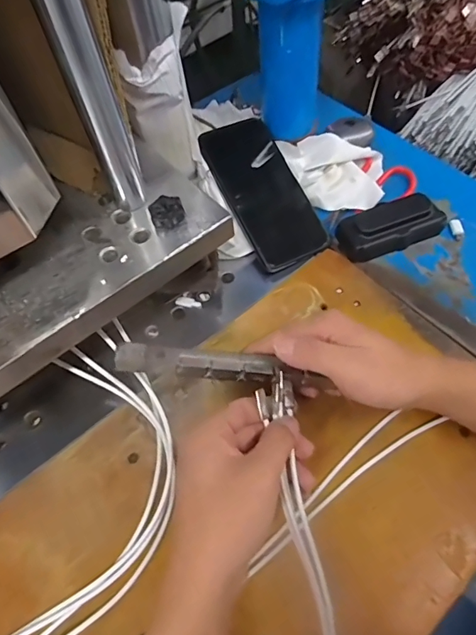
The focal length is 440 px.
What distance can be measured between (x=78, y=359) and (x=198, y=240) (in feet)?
0.469

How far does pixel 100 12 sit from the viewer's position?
237 millimetres

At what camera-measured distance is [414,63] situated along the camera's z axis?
0.608 metres

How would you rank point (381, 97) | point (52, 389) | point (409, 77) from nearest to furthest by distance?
point (52, 389)
point (409, 77)
point (381, 97)

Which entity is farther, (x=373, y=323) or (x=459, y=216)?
(x=459, y=216)

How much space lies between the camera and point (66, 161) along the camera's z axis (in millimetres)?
345

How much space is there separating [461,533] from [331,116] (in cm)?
48.4

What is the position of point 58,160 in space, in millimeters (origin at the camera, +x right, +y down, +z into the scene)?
(-139, -123, 346)

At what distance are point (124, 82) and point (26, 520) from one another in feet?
1.096

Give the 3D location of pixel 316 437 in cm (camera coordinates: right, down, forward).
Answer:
(6.2, 9.3, 35.1)

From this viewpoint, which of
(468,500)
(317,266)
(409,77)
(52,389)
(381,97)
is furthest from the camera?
(381,97)

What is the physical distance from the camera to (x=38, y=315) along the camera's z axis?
28.5cm

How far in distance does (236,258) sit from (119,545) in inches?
10.26

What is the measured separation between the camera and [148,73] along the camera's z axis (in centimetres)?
32.5

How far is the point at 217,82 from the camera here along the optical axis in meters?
0.787

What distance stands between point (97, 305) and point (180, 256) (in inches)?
2.49

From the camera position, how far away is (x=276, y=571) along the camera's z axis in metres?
0.311

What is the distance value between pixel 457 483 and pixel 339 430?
0.092 m

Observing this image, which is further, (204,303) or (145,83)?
(204,303)

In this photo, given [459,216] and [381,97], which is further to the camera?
[381,97]

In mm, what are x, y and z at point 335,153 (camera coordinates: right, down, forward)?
(108, -182, 479)

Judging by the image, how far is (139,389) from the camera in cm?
34.1

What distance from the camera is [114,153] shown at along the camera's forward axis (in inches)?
11.49
